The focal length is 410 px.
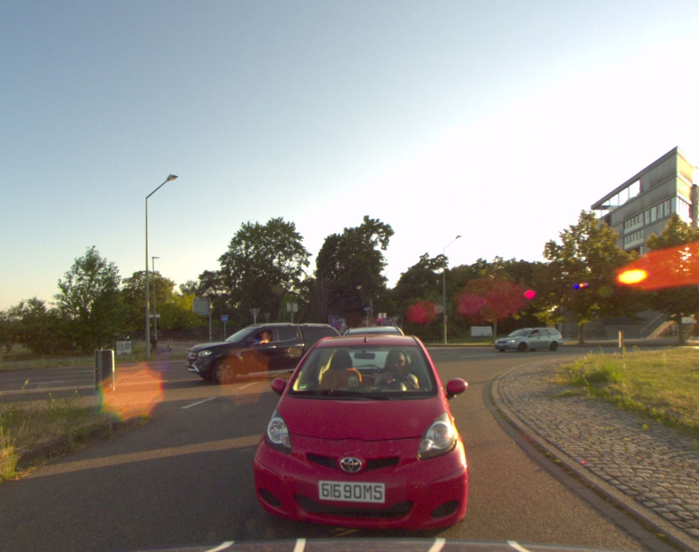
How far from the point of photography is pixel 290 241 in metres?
72.2

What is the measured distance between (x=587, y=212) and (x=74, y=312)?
157 feet

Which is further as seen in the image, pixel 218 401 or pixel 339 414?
pixel 218 401

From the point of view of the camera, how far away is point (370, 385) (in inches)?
212

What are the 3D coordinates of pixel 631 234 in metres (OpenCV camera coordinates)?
(52.46, -7.12, 86.77)

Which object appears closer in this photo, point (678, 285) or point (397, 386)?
point (397, 386)

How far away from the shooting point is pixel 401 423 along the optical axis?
315 cm

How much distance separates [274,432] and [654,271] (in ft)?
165

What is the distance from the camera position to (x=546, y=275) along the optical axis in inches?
1725

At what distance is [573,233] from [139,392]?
43.9 meters

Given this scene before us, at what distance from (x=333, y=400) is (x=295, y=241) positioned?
63.2 m

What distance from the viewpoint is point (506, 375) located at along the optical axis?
13610 mm

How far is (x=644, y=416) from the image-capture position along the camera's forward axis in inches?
263

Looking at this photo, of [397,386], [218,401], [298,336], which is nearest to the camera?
[397,386]

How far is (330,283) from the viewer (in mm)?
52587

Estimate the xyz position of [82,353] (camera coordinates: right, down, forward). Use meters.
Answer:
(-18.92, 5.34, 26.58)

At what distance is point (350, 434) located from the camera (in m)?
2.97

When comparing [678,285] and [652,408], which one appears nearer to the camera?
[652,408]

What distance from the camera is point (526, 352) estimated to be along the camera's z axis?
1031 inches

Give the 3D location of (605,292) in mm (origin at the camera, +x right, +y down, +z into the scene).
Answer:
(23744, 1890, 42236)

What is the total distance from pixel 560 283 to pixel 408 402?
43562 millimetres

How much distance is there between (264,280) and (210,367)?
56.4 metres

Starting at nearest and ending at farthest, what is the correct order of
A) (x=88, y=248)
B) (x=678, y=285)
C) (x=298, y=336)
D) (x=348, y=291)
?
1. (x=298, y=336)
2. (x=88, y=248)
3. (x=678, y=285)
4. (x=348, y=291)
